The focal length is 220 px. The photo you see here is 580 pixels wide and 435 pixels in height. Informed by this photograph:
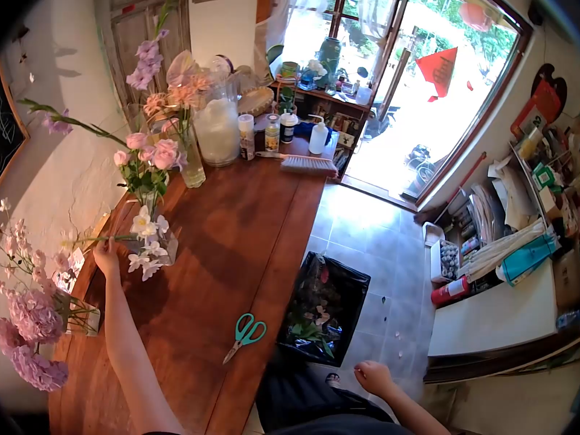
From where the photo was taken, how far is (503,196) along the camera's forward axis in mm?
936

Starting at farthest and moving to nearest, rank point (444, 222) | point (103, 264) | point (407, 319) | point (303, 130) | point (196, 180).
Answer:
point (444, 222)
point (407, 319)
point (303, 130)
point (196, 180)
point (103, 264)

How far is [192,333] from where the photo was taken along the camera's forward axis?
604 millimetres

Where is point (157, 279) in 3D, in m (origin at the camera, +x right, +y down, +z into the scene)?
(-0.511, 0.230, 0.725)

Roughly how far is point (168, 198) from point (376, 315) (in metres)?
1.481

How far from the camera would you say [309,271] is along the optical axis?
1.088 m

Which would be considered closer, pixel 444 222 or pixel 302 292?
pixel 302 292

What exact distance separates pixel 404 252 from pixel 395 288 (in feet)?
1.166

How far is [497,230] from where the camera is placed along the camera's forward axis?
96.7 centimetres

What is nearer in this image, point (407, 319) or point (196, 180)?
point (196, 180)

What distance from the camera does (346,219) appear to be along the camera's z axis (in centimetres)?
181.1

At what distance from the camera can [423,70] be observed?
39.25 inches

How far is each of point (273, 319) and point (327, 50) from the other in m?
1.523

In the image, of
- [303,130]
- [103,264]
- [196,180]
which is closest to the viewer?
[103,264]

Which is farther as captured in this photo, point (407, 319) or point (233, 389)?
point (407, 319)

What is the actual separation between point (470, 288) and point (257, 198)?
1458 mm

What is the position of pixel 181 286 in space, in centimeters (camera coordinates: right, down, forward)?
(-38.9, 24.1, 70.3)

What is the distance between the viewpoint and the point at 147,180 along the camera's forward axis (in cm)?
51.2

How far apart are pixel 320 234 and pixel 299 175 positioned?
2.684 feet

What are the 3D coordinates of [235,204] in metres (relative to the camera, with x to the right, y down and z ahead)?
(-0.220, -0.054, 0.882)

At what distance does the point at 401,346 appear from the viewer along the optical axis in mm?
1243

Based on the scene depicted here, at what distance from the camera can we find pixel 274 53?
1.284m

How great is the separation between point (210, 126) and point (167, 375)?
3.109 feet
